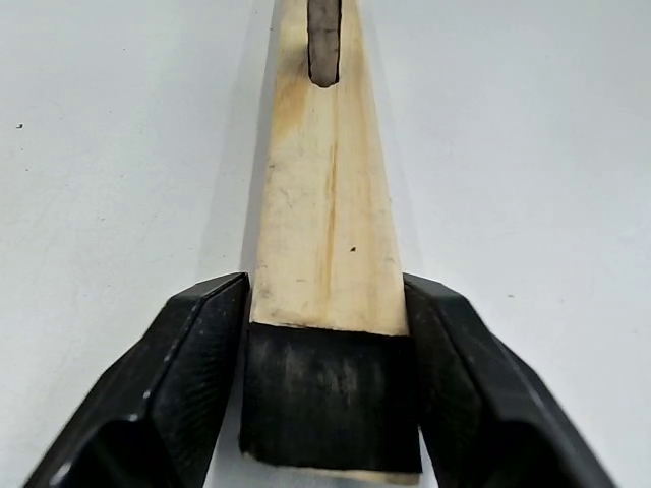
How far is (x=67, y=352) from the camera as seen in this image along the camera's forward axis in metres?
0.084

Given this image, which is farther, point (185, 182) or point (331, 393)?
point (185, 182)

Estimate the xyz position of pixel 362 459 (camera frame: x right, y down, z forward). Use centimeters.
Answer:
(0.9, 4.3, 6.9)

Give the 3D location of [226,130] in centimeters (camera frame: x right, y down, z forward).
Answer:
(-4.0, -5.5, 12.8)

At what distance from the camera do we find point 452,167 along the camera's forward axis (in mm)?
128

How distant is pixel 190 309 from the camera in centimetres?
6.8

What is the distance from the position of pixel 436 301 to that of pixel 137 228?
0.096m

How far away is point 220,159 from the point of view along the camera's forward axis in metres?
0.121

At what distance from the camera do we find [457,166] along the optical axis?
0.421 feet

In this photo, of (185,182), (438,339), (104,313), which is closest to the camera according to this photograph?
(438,339)

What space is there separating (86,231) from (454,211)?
5.06 inches

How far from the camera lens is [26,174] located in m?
0.110

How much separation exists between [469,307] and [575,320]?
0.057 m

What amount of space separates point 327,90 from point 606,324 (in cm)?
12.3

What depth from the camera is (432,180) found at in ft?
0.406

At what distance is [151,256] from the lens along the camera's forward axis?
9.9 cm

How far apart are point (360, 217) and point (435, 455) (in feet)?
0.205

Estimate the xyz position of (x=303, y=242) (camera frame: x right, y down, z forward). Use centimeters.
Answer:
(-0.5, -0.6, 8.8)

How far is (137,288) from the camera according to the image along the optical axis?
94 millimetres

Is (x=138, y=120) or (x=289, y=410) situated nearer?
(x=289, y=410)

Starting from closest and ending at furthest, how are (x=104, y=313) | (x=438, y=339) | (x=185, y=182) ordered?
(x=438, y=339), (x=104, y=313), (x=185, y=182)

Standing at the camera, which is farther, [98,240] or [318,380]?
[98,240]

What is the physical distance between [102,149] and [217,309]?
3.56 inches
